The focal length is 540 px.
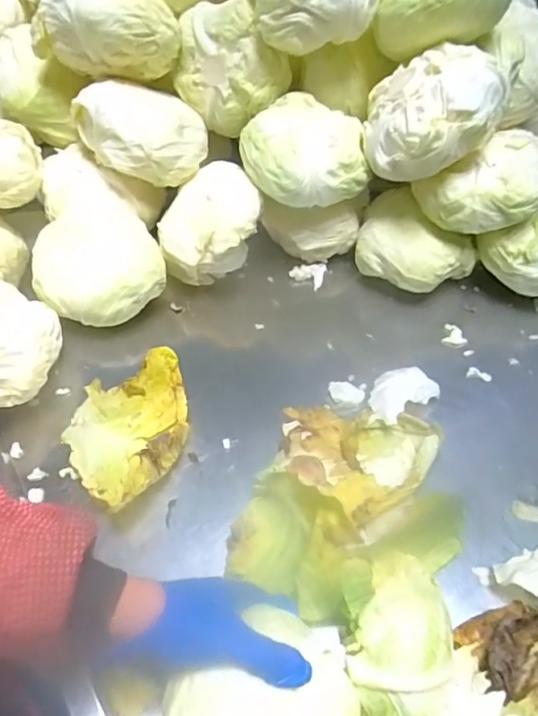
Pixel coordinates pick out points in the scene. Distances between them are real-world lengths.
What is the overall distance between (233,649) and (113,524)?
20.5 cm

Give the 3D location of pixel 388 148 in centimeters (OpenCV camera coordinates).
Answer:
(12.5, -22.0, 56.5)

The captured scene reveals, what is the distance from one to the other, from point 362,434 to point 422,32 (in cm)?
40.9

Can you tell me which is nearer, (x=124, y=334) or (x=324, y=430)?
(x=324, y=430)

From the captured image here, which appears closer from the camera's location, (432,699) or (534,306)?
(432,699)

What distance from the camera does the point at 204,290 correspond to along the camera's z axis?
2.269ft

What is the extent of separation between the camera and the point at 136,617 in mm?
335

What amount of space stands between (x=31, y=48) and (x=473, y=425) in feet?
2.15

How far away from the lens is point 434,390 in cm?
56.0

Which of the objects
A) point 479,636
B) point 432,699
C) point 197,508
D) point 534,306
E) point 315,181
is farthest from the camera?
point 534,306

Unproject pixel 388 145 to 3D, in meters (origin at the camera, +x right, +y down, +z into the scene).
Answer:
(0.125, -0.222, 0.564)

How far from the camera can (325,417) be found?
1.859ft

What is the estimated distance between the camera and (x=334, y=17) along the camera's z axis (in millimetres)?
534

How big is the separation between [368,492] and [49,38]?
1.947 ft

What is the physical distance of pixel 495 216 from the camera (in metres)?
0.56

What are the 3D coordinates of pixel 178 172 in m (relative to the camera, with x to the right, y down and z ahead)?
(-0.108, -0.221, 0.642)

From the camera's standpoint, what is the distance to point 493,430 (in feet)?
1.82

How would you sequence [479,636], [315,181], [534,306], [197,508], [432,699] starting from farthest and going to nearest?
1. [534,306]
2. [315,181]
3. [197,508]
4. [479,636]
5. [432,699]

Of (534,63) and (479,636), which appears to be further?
(534,63)

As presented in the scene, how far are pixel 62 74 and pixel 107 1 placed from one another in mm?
160

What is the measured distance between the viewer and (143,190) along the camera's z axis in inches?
27.19

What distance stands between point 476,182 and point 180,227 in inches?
13.05

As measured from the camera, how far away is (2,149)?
2.055 ft
